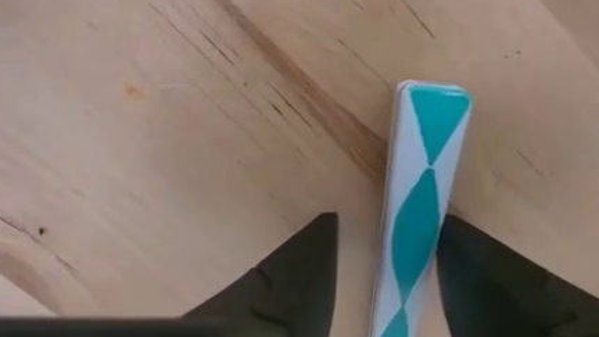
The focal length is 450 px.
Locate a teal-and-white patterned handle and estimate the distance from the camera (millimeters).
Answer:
(415,200), 93 millimeters

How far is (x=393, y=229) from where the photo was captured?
9.6cm

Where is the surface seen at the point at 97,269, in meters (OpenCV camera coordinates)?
(-0.051, 0.026, 0.122)

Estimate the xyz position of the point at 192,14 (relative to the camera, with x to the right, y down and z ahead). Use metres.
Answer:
(-0.023, -0.033, 0.099)

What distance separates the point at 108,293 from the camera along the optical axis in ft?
0.408

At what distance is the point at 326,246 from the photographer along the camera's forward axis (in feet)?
0.282

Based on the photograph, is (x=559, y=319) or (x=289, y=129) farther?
(x=289, y=129)

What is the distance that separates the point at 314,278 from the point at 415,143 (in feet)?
0.114

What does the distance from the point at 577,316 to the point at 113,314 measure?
0.368 ft

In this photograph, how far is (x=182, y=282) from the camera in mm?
121

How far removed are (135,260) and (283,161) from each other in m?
0.047

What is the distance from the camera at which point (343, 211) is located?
0.109m

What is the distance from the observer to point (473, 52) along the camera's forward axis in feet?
0.308

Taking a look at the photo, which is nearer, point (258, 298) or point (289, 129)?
point (258, 298)

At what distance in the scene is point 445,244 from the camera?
0.096m

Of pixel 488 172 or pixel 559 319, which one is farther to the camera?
pixel 488 172

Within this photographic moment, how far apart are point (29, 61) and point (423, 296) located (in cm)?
10.4

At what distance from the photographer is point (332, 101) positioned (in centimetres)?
10.1
